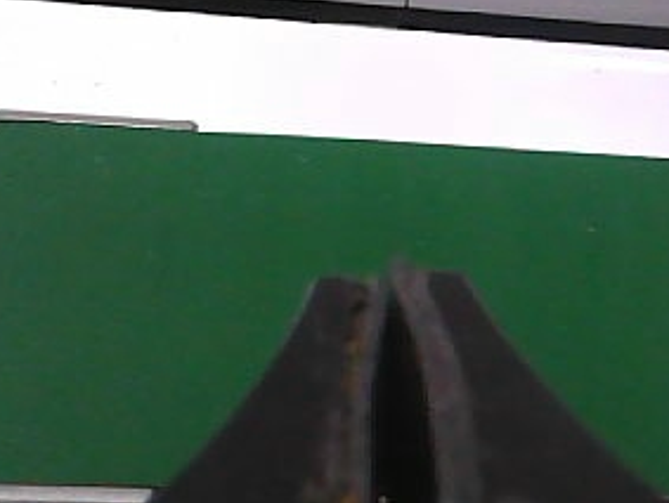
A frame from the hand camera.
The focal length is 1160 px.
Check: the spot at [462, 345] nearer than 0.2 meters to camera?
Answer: Yes.
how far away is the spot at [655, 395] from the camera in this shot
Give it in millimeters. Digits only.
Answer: 364
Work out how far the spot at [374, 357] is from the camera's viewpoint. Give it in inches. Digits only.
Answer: 4.0
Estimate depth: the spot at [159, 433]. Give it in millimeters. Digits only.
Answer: 337
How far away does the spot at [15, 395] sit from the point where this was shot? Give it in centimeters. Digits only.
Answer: 34.2
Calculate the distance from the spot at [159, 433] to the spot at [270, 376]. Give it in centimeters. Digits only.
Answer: 24.7
